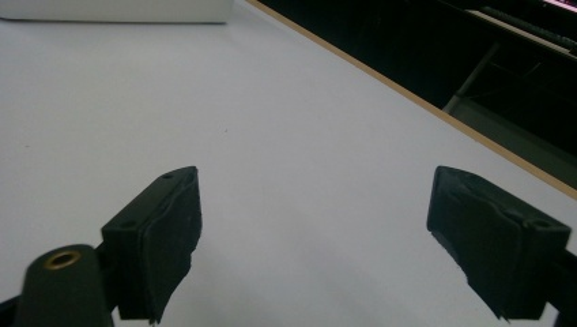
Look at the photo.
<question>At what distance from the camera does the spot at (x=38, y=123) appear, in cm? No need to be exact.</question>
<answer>Close to 19 cm.</answer>
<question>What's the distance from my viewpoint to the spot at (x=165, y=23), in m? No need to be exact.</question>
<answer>Somewhere near 0.37 m.</answer>
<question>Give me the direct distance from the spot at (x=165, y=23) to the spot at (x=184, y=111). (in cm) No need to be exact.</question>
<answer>Around 19 cm, point to point.</answer>
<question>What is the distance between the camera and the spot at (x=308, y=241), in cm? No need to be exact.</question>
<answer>About 19 cm from the camera.</answer>
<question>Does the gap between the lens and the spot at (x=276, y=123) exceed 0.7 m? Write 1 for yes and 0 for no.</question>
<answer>0</answer>
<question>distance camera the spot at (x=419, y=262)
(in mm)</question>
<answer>202 mm from the camera.</answer>
